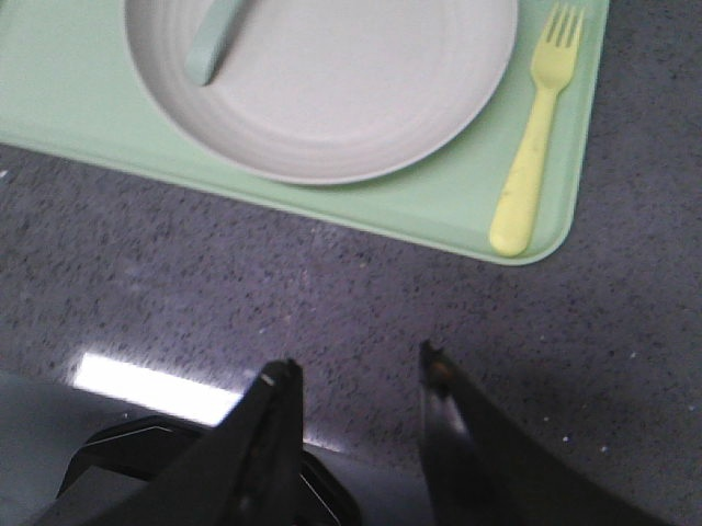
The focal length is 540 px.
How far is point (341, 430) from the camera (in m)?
0.290
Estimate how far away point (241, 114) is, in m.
0.328
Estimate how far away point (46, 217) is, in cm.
32.0
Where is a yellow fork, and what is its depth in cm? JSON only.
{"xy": [559, 41], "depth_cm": 33.4}
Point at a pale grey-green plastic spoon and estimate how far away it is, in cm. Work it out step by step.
Location: (208, 44)
Opposite edges: (197, 32), (225, 44)
Apparent span = sqrt((225 - 197)**2 + (44 - 32)**2) = 30 px
True span ~ 1.8 cm
Distance from the camera = focal length * true span / apparent span = 540 * 1.8 / 30 = 32.4 cm
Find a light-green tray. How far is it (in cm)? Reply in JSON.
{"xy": [74, 101], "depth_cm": 33.4}
